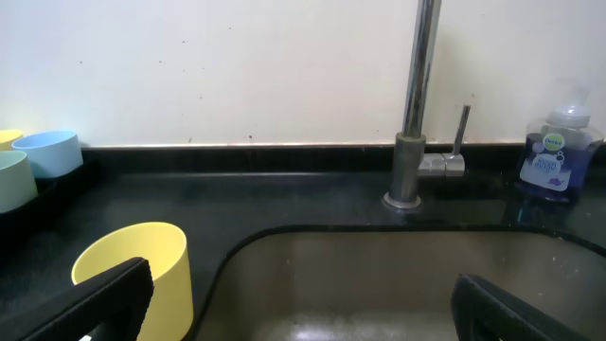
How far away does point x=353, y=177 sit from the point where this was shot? approximately 20.8 inches
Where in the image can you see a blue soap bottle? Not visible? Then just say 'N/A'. x=554, y=155
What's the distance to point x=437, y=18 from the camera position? approximately 13.8 inches
